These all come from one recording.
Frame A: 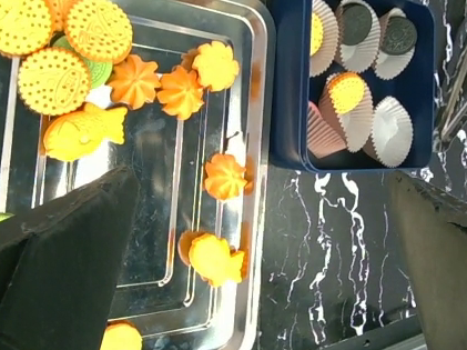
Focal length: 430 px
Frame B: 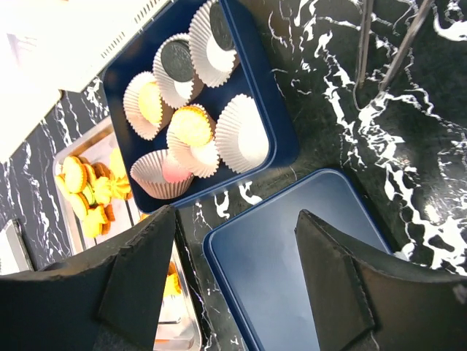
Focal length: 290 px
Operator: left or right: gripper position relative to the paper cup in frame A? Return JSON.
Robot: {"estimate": "left"}
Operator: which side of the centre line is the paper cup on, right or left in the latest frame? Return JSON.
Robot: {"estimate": "left"}
